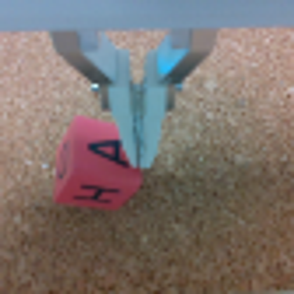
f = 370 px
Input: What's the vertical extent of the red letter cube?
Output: Its top is 5.0 centimetres up.
